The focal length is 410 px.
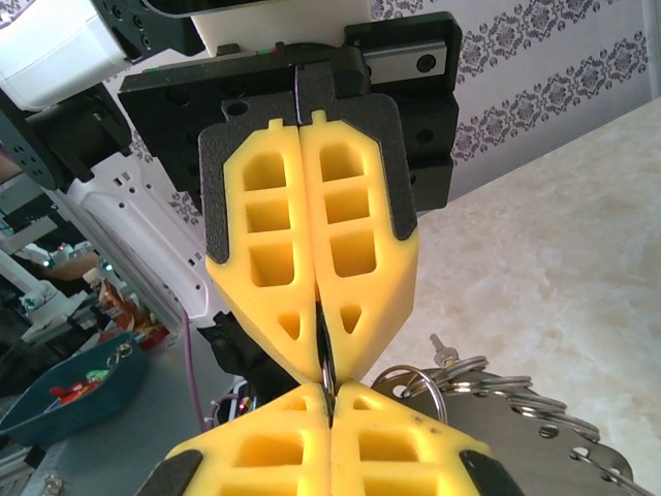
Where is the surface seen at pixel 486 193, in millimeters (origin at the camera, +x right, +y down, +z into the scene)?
(266, -100, 691)

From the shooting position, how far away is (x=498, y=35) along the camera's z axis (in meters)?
0.663

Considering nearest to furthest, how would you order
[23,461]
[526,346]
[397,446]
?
[397,446] < [526,346] < [23,461]

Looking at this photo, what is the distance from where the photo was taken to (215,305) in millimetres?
434

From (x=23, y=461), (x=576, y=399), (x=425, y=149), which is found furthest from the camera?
(x=23, y=461)

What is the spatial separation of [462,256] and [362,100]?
51.0cm

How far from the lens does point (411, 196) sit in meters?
0.097

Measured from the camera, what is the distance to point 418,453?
0.222 ft

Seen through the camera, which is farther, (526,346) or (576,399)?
(526,346)

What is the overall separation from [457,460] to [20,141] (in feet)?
1.379

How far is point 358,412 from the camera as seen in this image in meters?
0.076

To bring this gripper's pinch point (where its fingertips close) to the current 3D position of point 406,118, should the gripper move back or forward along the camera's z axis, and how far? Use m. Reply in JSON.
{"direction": "forward", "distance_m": 0.041}

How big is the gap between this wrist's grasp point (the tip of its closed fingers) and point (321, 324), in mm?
19

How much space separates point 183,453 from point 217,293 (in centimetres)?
38.3

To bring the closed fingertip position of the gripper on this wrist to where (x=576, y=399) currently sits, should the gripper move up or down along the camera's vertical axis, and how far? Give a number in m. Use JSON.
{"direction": "down", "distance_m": 0.090}

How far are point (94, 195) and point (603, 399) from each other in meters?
0.488

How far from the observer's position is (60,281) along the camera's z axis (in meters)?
1.234

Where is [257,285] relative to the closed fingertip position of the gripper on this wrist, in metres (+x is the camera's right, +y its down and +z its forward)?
(-0.018, -0.027, 0.004)

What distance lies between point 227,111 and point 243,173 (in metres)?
0.023

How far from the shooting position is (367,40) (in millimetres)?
123

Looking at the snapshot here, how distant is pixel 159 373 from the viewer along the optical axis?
28.31 inches

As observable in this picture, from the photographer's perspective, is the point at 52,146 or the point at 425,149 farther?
the point at 52,146

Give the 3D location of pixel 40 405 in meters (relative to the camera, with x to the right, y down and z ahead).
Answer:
(-0.549, 0.290, 0.761)

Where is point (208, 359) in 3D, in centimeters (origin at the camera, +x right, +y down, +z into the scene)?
(-20.8, 18.1, 68.7)

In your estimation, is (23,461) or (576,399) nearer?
(576,399)

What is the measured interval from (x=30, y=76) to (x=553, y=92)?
75.7cm

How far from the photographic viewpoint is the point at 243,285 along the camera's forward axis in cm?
9.4
